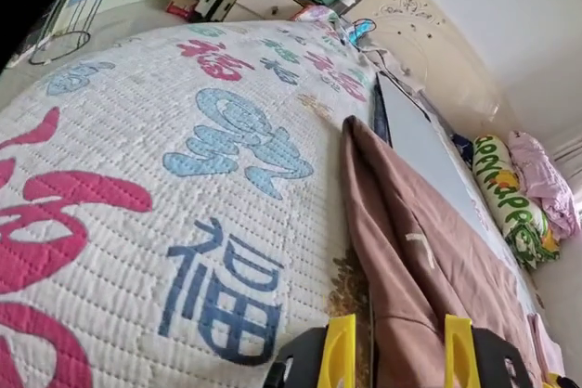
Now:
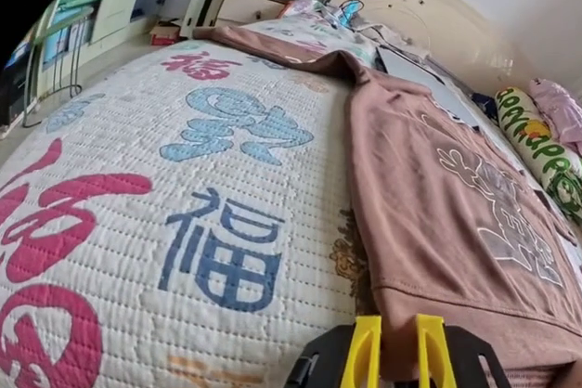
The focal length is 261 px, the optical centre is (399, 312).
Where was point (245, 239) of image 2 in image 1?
[247, 286]
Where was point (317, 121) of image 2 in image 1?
[318, 152]
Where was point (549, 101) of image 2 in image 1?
[524, 155]
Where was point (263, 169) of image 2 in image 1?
[265, 202]
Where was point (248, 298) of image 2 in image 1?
[250, 351]
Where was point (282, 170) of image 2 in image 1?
[283, 206]
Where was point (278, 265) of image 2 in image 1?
[279, 318]
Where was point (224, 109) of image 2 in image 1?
[231, 119]
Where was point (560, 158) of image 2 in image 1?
[523, 210]
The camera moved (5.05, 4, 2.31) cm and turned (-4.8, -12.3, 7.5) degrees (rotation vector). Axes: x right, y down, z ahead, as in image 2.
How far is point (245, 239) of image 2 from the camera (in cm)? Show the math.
In image 1: (247, 286)
Lens distortion: too large to triangulate
Depth ≈ 21.3 cm
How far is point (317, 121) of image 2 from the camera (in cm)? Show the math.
In image 1: (318, 152)
Lens distortion: too large to triangulate
Depth ≈ 38.6 cm
